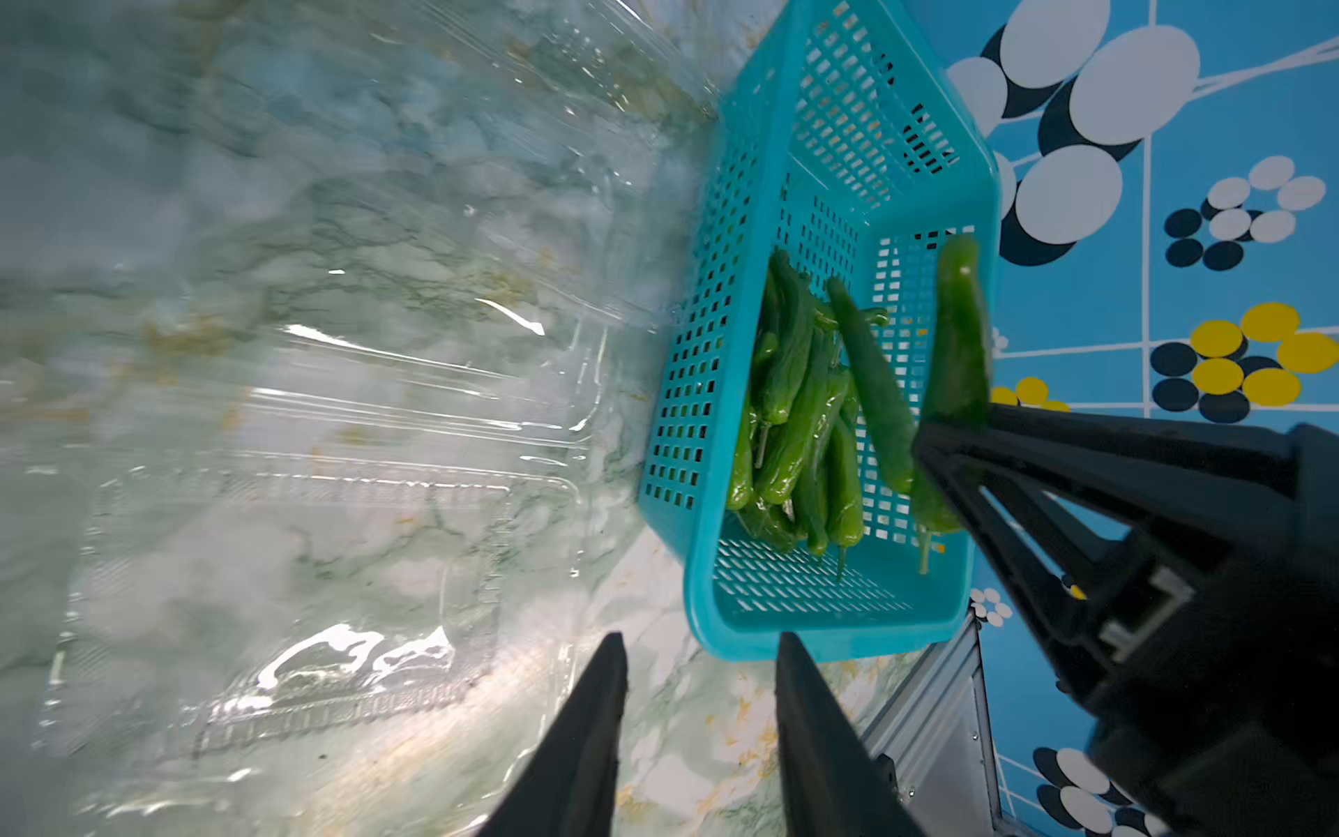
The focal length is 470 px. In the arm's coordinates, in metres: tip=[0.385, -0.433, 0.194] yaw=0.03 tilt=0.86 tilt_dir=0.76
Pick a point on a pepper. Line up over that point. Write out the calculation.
Pepper: pixel (783, 381)
Going straight down, the gripper lands at: (460, 525)
Offset right in the image ≈ 0.149 m
Offset up in the image ≈ 0.068 m
Image right, in the arm's axes = (cos(yaw), sin(yaw)) = (cos(0.03), sin(0.03)) = (1.000, 0.030)
Image up, in the arm's axes = (-sin(yaw), cos(yaw)) = (-0.030, 1.000)
Move = offset right * image right + offset up * image up = 0.149 * (1.000, 0.030) + 0.068 * (-0.030, 1.000) = (0.147, 0.072) m
New position = tip + move = (0.385, -0.433) + (0.147, 0.072) = (0.532, -0.361) m
Distance to move = sqrt(0.147^2 + 0.072^2) = 0.164 m
Lined up to begin with (within 0.02 m)? 0.164 >= 0.02, so no
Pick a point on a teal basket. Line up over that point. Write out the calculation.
Teal basket: pixel (853, 172)
Going straight down, the gripper lands at: (460, 525)
Offset right in the image ≈ 0.289 m
Offset up in the image ≈ 0.242 m
Image right, in the arm's axes = (cos(yaw), sin(yaw)) = (cos(0.03), sin(0.03)) = (1.000, 0.030)
Image up, in the arm's axes = (-sin(yaw), cos(yaw)) = (-0.030, 1.000)
Move = offset right * image right + offset up * image up = 0.289 * (1.000, 0.030) + 0.242 * (-0.030, 1.000) = (0.282, 0.251) m
New position = tip + move = (0.385, -0.433) + (0.282, 0.251) = (0.667, -0.182) m
Distance to move = sqrt(0.282^2 + 0.251^2) = 0.378 m
Lined up to begin with (within 0.02 m)? 0.378 >= 0.02, so no
